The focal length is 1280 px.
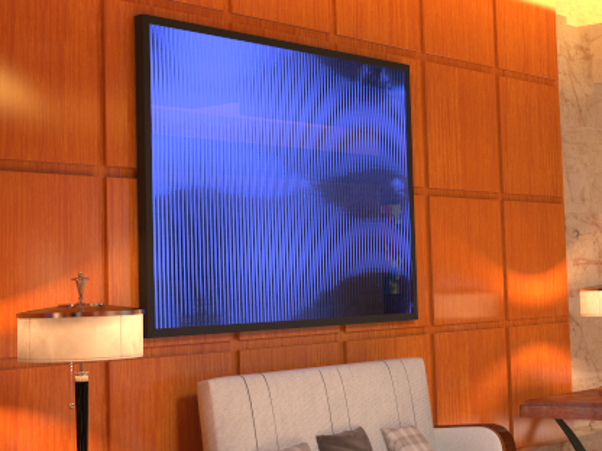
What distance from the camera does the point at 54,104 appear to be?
547 centimetres

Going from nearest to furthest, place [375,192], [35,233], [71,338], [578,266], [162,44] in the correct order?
[71,338] < [35,233] < [162,44] < [375,192] < [578,266]

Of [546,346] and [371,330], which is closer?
[371,330]

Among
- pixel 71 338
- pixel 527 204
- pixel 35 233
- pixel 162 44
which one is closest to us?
pixel 71 338

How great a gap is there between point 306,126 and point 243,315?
42.0 inches

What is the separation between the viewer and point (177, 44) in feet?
19.5

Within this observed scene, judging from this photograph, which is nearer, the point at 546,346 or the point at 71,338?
the point at 71,338

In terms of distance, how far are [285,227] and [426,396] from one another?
1.24 m

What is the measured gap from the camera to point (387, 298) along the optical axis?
7016 mm

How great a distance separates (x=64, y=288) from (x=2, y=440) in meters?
0.67

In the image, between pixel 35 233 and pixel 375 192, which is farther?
pixel 375 192

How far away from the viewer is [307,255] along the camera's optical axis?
6.55 metres

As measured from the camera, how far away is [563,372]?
27.8 ft

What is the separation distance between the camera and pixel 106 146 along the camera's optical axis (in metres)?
5.67

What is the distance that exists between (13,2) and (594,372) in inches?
203

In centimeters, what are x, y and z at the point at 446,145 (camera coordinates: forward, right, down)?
(761, 87, -48)

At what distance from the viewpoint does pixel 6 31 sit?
5.31 meters

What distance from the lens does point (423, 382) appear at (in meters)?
6.84

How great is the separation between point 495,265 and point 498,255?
0.24 ft

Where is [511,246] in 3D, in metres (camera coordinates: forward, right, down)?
(8.08, 1.34, 0.13)

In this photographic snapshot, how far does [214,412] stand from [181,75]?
1.55 m

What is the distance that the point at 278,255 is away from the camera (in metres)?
6.38

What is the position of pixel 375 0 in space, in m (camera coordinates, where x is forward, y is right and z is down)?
(7.17, 0.42, -1.27)
